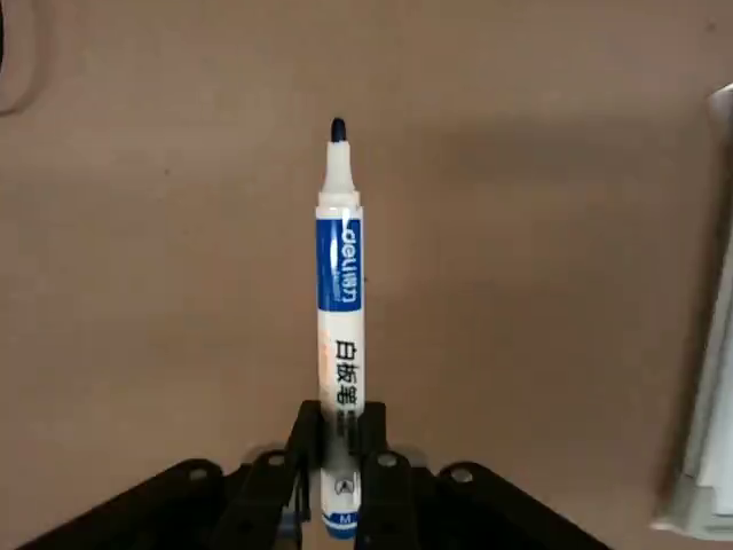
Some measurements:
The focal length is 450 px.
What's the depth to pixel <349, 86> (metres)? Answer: 0.234
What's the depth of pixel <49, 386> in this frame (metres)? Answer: 0.288
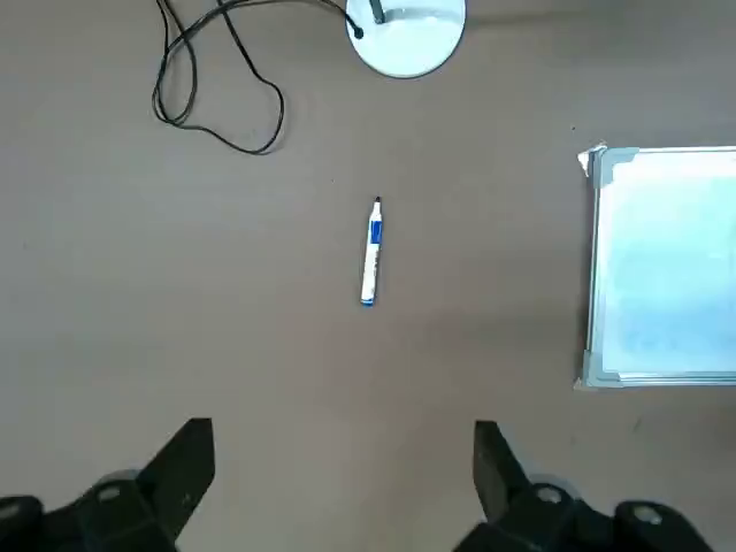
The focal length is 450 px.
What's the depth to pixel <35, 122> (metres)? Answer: 0.563
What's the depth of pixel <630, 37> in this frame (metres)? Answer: 0.521
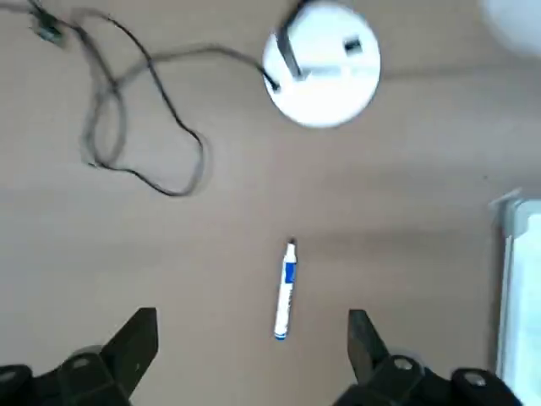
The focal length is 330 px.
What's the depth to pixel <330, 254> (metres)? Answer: 0.435
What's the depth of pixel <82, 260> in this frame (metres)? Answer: 0.466
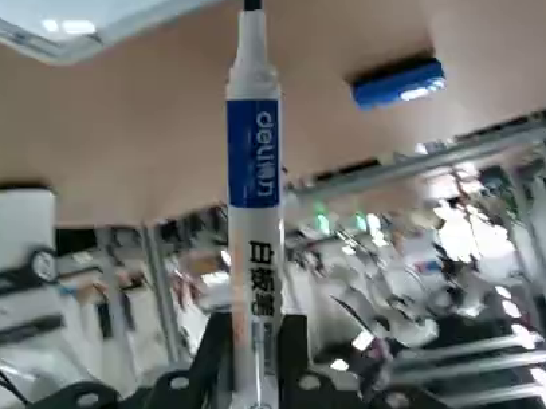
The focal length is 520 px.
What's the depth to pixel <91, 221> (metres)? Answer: 1.240
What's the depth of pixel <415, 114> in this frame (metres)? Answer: 0.925
